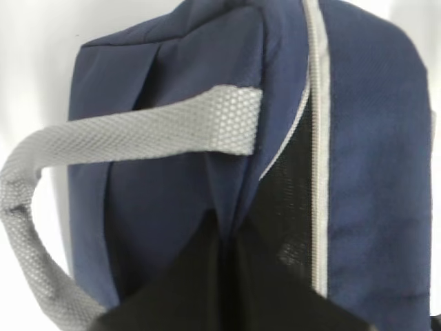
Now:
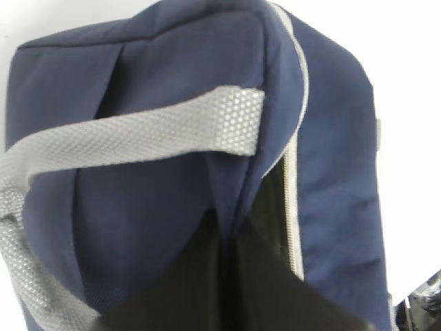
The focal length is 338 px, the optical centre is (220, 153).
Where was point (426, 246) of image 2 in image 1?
out of view
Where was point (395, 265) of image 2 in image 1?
out of view
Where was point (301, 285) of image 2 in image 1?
on the gripper
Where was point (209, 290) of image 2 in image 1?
on the gripper
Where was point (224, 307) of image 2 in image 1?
on the gripper
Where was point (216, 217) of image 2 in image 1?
on the gripper
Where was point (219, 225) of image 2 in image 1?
on the gripper
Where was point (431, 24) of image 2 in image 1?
out of view
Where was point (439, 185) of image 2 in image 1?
out of view
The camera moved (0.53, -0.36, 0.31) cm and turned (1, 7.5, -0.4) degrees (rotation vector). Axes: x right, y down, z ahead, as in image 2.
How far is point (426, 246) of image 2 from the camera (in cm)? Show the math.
Same point in image 1: out of view, so can't triangulate
Depth by eye ~ 58.5 cm
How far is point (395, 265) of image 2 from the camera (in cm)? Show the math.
Same point in image 1: out of view, so can't triangulate
Depth by eye ~ 54.1 cm
